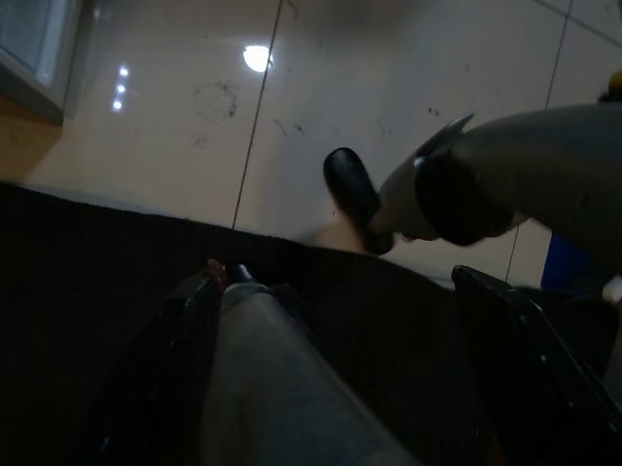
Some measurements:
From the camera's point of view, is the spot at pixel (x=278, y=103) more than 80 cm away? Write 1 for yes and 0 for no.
0
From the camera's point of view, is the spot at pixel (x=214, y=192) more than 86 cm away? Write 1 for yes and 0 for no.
0
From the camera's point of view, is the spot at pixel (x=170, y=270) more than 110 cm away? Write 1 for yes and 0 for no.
0
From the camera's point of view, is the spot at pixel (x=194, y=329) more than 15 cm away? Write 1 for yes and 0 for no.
0
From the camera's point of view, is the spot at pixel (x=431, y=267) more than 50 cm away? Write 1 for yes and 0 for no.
1
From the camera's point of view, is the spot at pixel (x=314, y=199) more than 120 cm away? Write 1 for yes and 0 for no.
0
